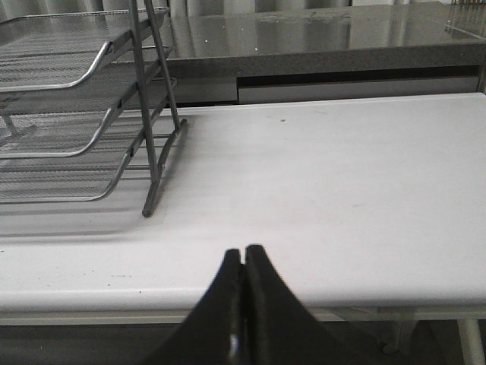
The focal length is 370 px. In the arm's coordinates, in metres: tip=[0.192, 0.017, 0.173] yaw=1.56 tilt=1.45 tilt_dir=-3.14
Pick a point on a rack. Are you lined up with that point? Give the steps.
Rack: pixel (56, 156)
Where the gripper would land if lowered straight down: below the picture
Offset right in the picture ≈ -0.187 m
Offset up in the picture ≈ 0.243 m
Picture right, in the arm's axes = (cos(yaw), sin(yaw)) = (cos(1.56), sin(1.56)) = (0.011, 1.000)
Picture up, in the arm's axes = (-sin(yaw), cos(yaw)) = (-1.000, 0.011)
Move = offset right × picture right + offset up × picture up = -0.187 × (0.011, 1.000) + 0.243 × (-1.000, 0.011) = (-0.245, -0.184) m
Target = tip + move = (0.192, 0.017) + (-0.245, -0.184) = (-0.053, -0.167) m
Length of the move = √((-0.245)² + (-0.184)²) = 0.306 m
Lined up (within 0.02 m)? 0.306 ≥ 0.02, so no
